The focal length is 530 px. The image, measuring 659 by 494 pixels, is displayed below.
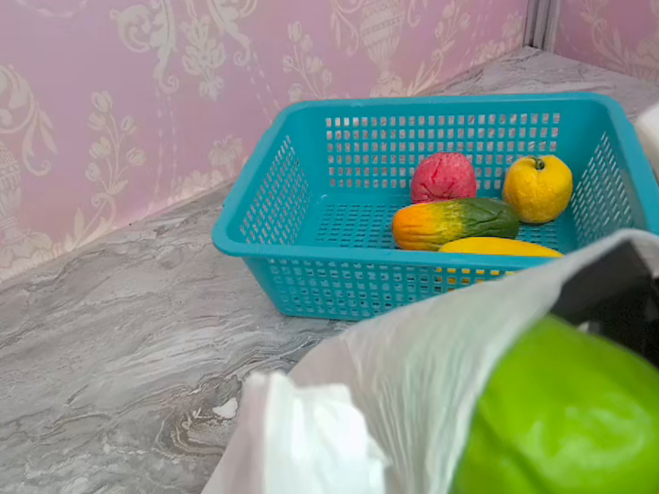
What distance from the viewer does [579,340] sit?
138mm

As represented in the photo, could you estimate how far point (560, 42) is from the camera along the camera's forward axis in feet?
3.149

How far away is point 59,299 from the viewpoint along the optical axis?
58.5cm

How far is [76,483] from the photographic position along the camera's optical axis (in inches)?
16.12

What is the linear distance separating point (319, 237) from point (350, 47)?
1.029ft

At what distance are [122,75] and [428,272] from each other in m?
0.430

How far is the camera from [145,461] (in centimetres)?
41.7

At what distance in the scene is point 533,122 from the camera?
0.576 m

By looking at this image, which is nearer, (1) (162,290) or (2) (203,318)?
(2) (203,318)

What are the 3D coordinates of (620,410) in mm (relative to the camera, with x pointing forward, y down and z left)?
(121, 35, -66)

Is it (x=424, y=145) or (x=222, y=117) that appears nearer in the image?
(x=424, y=145)

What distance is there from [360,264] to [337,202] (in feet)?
0.811

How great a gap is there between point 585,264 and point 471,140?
0.449m

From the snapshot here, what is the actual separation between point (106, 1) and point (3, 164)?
20.3 cm

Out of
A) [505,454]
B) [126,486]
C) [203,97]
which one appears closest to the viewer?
[505,454]

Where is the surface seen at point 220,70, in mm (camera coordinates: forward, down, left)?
(689, -208, 139)

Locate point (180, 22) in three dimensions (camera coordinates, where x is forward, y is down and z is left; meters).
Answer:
(0.638, -0.244, 0.175)

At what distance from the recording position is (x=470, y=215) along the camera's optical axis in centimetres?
53.2

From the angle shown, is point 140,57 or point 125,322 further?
point 140,57

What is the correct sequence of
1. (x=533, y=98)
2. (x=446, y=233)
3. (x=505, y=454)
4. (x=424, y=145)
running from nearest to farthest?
(x=505, y=454), (x=446, y=233), (x=533, y=98), (x=424, y=145)

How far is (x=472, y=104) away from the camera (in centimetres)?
58.2

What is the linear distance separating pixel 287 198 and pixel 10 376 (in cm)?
32.0

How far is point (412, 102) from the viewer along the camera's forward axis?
1.957 ft
